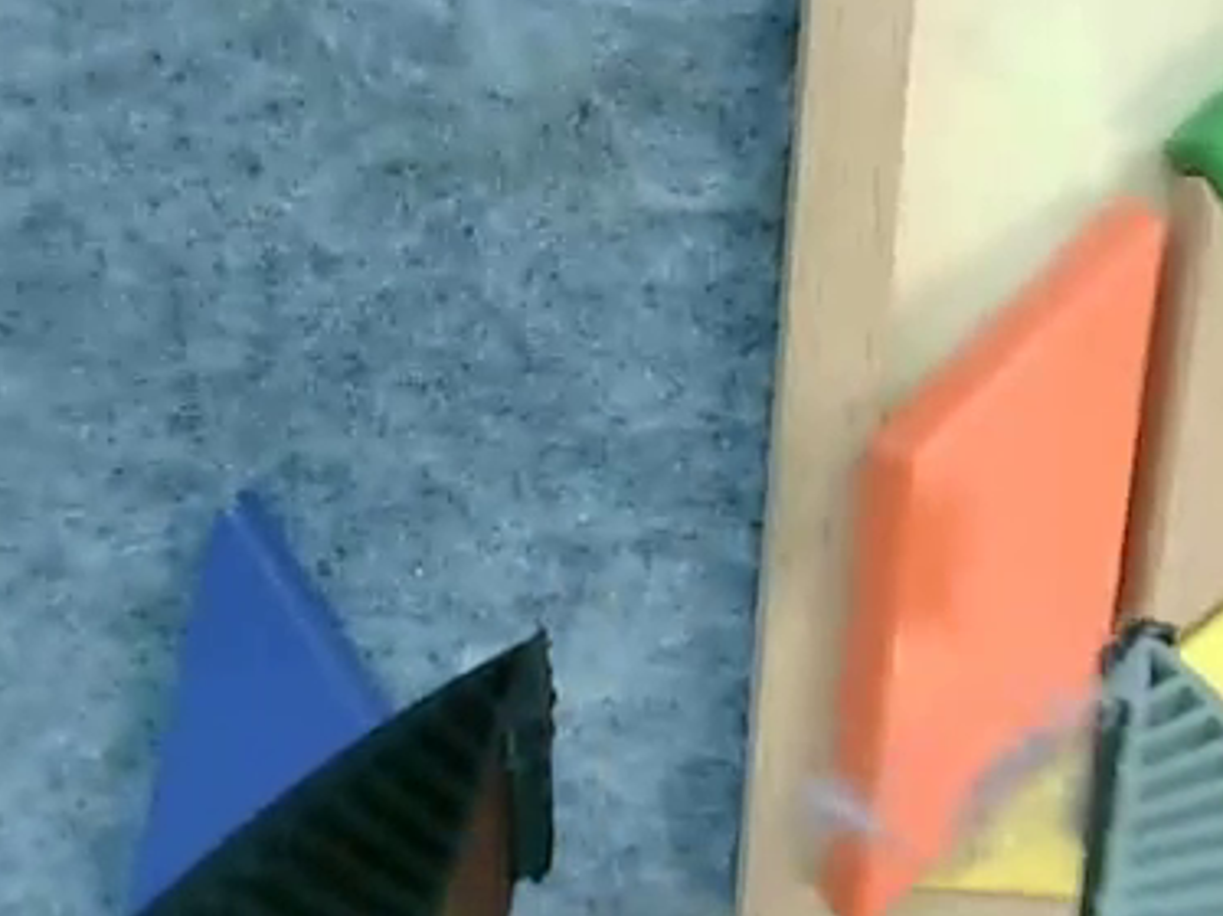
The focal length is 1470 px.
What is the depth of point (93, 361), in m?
0.15
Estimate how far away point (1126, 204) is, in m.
0.14
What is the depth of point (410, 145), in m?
0.15
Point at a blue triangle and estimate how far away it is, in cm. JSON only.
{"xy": [279, 695], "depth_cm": 14.9}
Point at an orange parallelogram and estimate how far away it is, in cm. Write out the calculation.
Location: (999, 479)
Endpoints: (857, 547), (1117, 581)
Size in pixels = √((1117 - 857)² + (581 - 547)²) = 262 px
True size ≈ 2.5 cm
Distance from the camera = focal length · true size / size in pixels = 1470 · 2.5 / 262 = 14.0 cm
